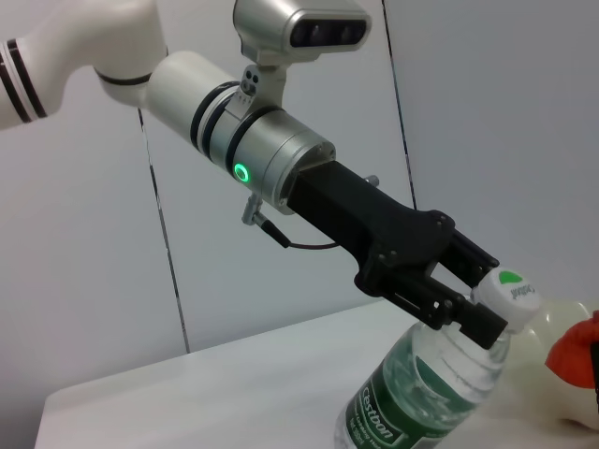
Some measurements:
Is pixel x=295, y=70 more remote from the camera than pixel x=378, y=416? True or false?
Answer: True.
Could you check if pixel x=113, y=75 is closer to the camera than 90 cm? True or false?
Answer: True.
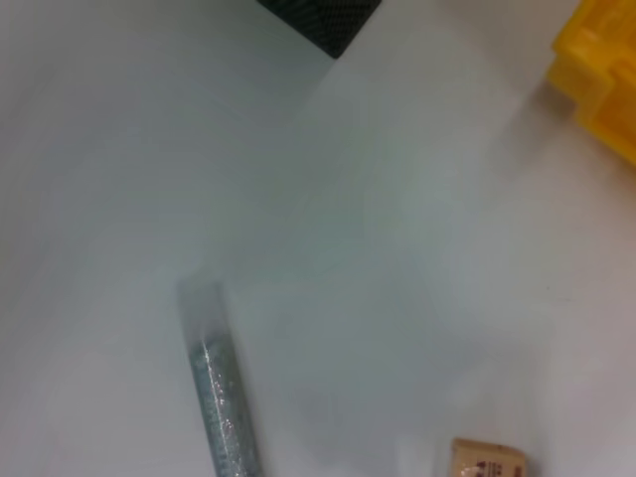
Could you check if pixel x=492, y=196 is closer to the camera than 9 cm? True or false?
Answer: False.
